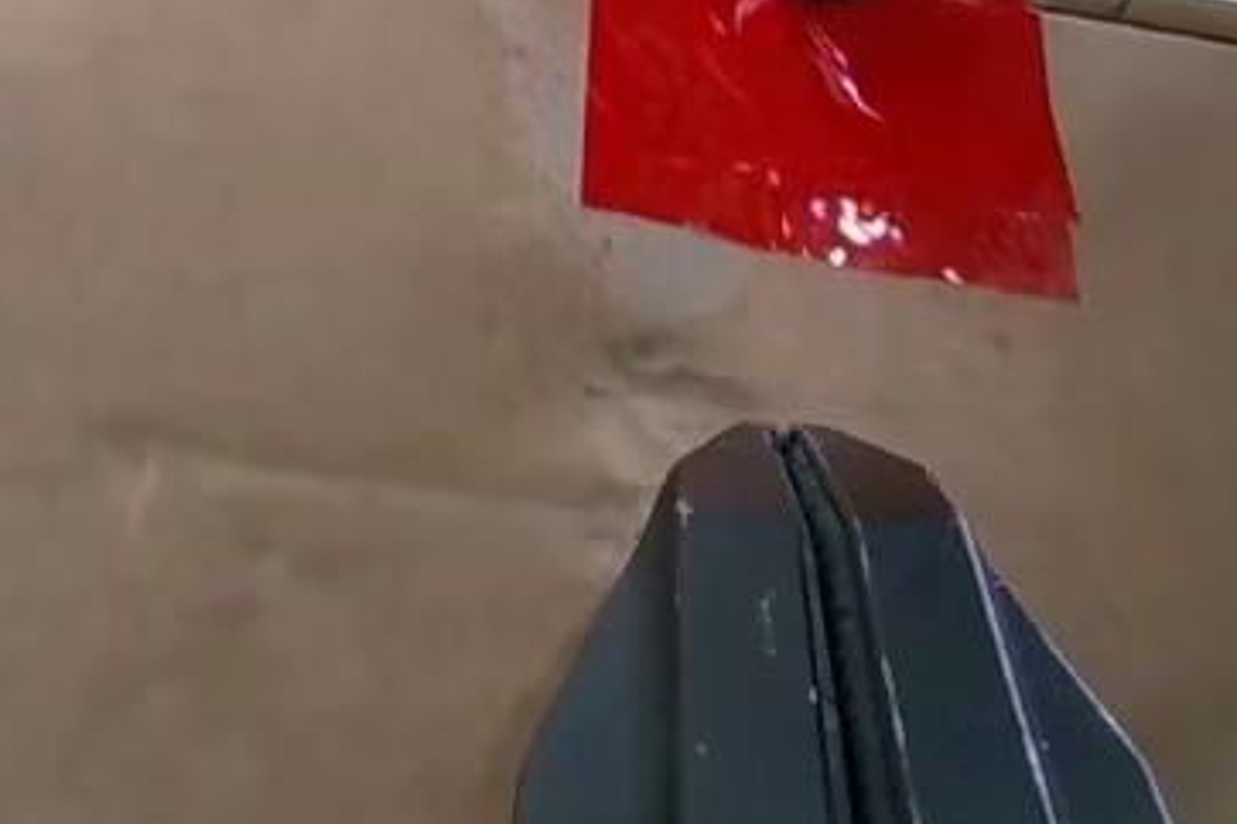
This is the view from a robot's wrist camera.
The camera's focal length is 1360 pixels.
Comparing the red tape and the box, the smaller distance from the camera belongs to the box.
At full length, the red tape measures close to 0.045 m.
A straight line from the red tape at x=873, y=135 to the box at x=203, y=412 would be 0.063 m long.
